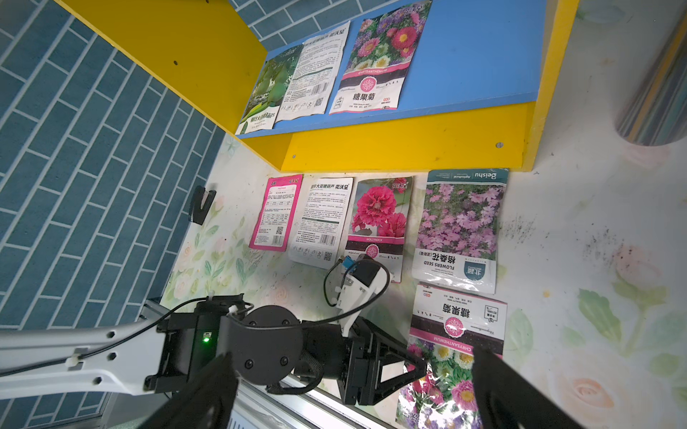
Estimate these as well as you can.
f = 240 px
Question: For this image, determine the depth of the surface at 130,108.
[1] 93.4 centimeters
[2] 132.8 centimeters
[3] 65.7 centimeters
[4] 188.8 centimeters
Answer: 3

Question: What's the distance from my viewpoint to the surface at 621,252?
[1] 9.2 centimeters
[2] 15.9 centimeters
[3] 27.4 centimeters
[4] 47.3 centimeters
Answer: 3

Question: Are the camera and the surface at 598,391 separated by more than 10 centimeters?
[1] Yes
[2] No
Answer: 1

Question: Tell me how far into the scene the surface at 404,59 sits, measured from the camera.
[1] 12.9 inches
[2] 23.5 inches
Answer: 1

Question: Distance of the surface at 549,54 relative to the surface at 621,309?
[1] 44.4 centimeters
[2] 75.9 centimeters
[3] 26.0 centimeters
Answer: 3

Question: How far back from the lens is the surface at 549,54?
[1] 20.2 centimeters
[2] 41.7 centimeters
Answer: 1

